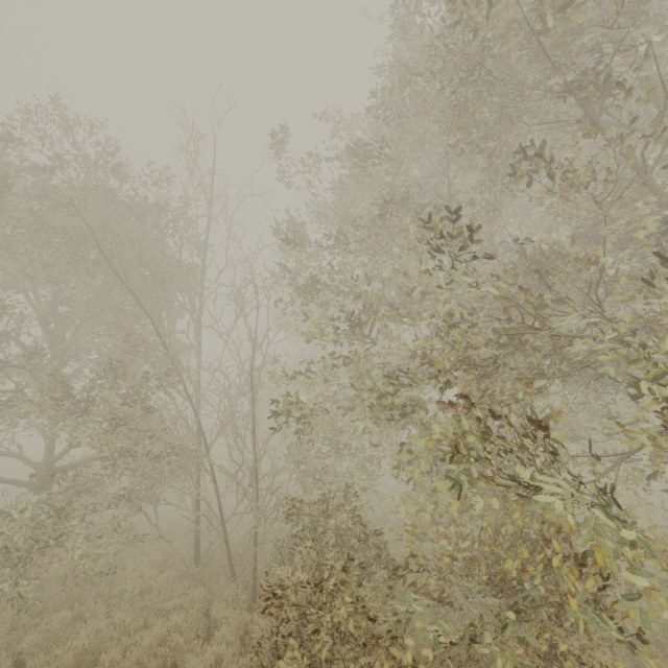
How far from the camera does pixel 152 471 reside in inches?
314

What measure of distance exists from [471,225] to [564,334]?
2.39 m

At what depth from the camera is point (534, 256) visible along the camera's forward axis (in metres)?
6.42

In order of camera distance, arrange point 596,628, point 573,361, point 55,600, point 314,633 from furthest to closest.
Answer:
point 55,600 → point 573,361 → point 314,633 → point 596,628

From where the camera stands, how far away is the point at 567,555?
4629mm

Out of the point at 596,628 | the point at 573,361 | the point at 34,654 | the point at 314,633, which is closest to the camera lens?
the point at 596,628

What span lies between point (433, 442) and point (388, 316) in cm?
329

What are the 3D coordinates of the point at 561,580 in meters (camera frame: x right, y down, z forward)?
(2.41, 2.62, 3.55)

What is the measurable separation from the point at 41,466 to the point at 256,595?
724cm

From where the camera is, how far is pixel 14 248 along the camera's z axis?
8609mm

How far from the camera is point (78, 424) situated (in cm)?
827

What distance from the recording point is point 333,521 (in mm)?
7395

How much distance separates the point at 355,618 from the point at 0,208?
42.5ft

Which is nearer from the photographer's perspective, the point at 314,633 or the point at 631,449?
the point at 631,449

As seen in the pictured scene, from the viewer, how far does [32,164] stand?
8336mm

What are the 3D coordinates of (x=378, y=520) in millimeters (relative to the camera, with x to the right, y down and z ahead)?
(1629, 6842, 12266)

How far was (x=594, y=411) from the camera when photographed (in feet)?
27.8

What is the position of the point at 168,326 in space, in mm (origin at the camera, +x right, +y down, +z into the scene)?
(-4682, -222, 9453)

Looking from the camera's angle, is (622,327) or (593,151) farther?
(593,151)

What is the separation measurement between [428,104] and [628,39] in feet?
11.6

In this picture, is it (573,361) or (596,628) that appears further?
(573,361)

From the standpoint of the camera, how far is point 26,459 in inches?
378

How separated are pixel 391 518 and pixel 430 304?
27.6 ft
